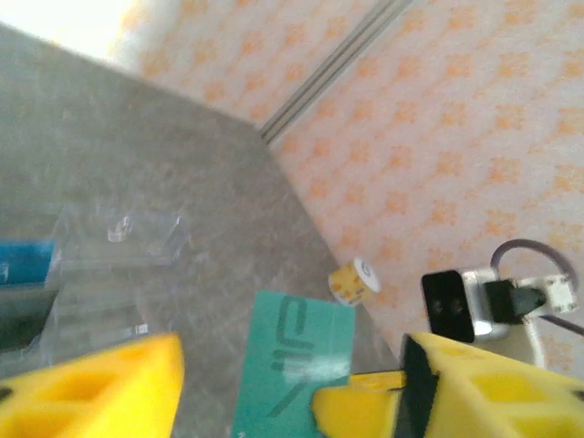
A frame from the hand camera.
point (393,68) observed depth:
752 millimeters
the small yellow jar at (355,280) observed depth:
624 millimeters
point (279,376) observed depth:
170 millimeters
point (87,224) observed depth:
369 millimeters
